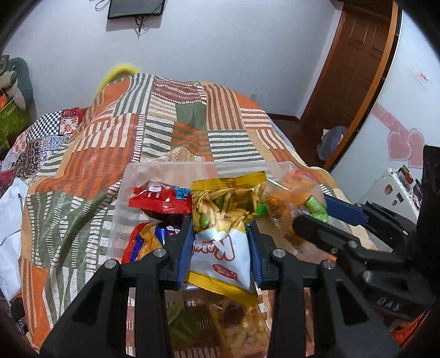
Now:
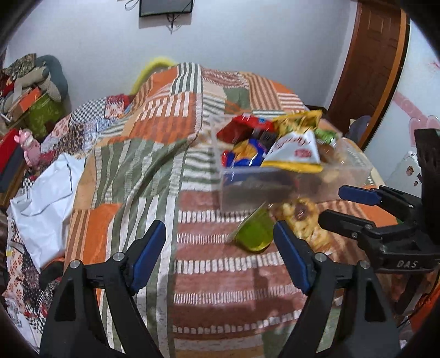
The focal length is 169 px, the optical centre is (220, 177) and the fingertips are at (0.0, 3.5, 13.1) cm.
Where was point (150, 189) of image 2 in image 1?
[70, 258]
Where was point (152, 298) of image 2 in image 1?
out of view
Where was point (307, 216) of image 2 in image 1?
[243, 320]
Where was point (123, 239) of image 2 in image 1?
[58, 307]
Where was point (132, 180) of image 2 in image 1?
[54, 246]
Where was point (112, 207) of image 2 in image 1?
[42, 272]
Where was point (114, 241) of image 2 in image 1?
[51, 307]
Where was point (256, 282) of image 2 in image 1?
out of view
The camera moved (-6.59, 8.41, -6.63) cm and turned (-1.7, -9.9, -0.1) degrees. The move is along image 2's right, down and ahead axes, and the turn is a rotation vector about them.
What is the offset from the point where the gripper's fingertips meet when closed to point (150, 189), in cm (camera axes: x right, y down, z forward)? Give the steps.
Same point in image 1: (70, 258)
Lens distortion: too large to triangulate
Depth ≈ 23.6 cm
Right of the camera ≈ -10.4 cm
Down from the camera ≈ 1.7 cm
From the fingertips = (right, down, depth) − fingertips = (-10.4, 1.7, 23.6) − (0.0, 3.5, 13.1) = (-10.4, -1.8, 10.5) cm
Would closing now pinch that exact spot? no
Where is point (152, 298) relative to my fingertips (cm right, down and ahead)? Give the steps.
Same point in image 1: out of view, so can't triangulate
Depth ≈ 13.4 cm
Right of the camera ≈ -7.1 cm
Down from the camera ≈ 12.7 cm
From the fingertips = (right, down, depth) − fingertips = (-7.1, 12.7, 13.4) − (0.0, 3.5, 13.1) = (-7.1, 9.2, 0.3) cm
Would closing now pinch that exact spot? no
